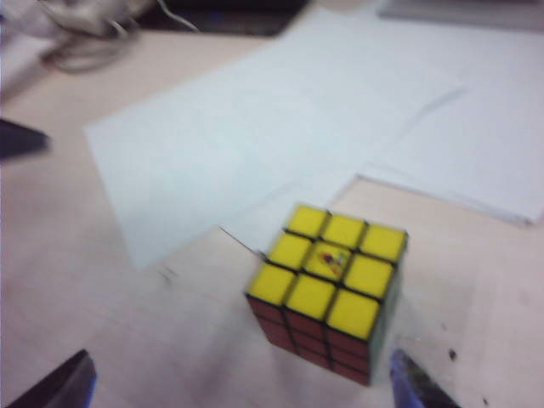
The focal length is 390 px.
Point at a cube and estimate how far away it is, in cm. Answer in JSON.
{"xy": [324, 291], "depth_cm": 16.5}
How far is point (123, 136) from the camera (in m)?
0.378
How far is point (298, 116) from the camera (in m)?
0.345
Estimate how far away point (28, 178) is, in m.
0.362
